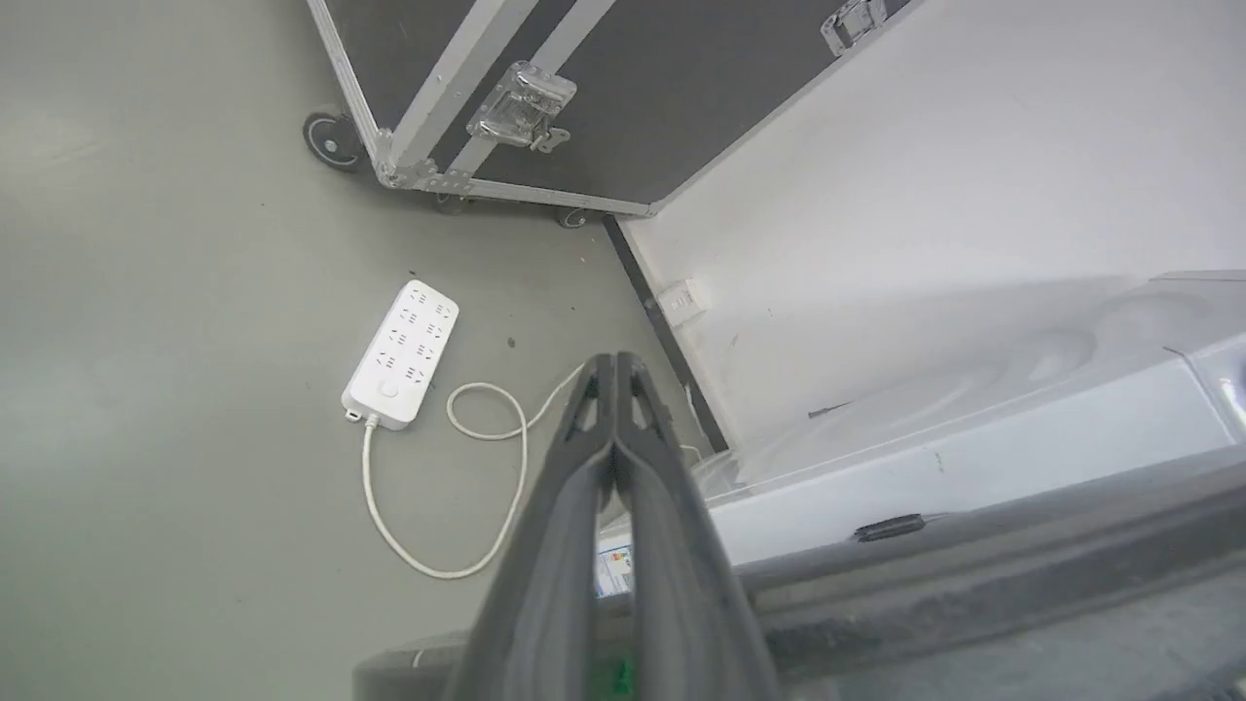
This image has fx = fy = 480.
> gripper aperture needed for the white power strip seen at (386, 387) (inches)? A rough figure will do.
4 inches
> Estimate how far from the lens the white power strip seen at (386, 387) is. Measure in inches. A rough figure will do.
26 inches
